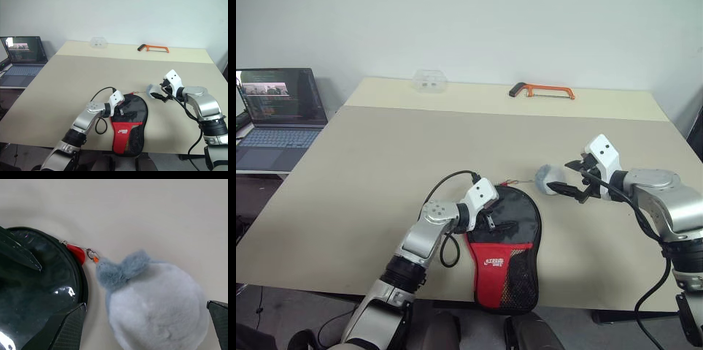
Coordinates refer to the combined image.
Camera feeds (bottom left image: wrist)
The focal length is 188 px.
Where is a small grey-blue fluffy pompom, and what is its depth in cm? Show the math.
Position in the image: (136, 264)
Endpoints: (122, 270), (149, 256)
Apparent size = √((149 − 122)² + (270 − 256)²) = 30 px
True size ≈ 2.1 cm
Depth = focal length × true size / apparent size = 188 × 2.1 / 30 = 13.2 cm
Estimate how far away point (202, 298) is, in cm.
13.2
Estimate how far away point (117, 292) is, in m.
0.134
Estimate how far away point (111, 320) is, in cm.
13.6
